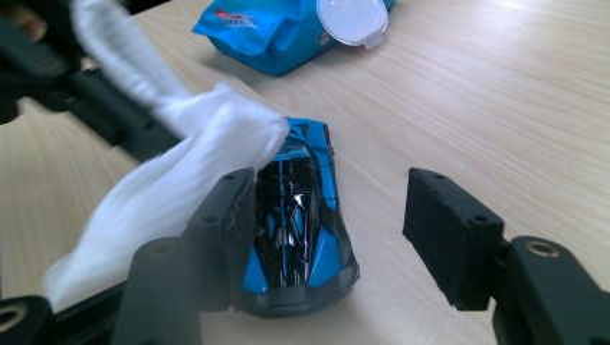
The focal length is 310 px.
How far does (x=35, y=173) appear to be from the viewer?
0.27 meters

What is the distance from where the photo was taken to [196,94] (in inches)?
12.23

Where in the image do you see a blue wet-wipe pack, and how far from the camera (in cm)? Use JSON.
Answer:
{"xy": [275, 35], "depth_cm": 28.3}

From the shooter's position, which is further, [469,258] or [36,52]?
[36,52]

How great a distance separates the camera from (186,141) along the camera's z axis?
0.396 feet

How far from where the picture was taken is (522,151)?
21.3 cm

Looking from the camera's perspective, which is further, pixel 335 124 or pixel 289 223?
pixel 335 124

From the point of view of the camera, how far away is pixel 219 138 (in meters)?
0.13

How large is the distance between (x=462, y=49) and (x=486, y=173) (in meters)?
0.16

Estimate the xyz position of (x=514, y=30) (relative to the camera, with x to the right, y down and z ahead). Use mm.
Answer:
(210, -141, 310)

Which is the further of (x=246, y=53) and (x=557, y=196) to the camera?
(x=246, y=53)

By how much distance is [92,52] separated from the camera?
0.11m

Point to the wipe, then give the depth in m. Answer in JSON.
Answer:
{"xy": [194, 144], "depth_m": 0.123}

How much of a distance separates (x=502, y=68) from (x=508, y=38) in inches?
2.14

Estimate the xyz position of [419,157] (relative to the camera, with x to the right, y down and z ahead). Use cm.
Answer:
(8.2, -1.0, 22.2)

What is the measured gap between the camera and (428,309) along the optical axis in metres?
0.16

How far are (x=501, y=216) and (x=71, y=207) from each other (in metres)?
0.30

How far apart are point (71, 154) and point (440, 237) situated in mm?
314

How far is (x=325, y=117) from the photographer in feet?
0.86
